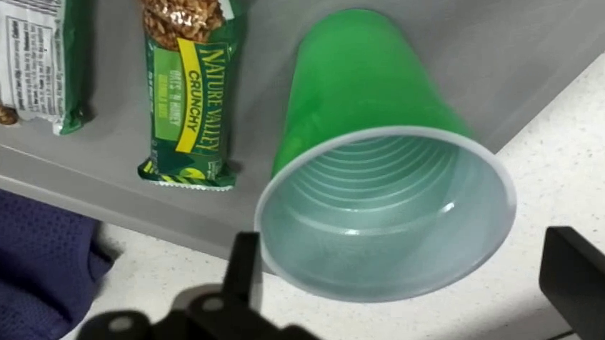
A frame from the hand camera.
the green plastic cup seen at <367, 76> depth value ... 18.9 centimeters
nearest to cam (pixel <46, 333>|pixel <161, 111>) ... pixel <161, 111>
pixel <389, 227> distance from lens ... 23.5 centimeters
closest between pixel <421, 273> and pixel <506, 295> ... pixel <421, 273>
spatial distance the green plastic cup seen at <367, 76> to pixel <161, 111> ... 12.2 centimeters
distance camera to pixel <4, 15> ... 22.8 centimeters
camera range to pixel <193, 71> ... 24.9 centimeters
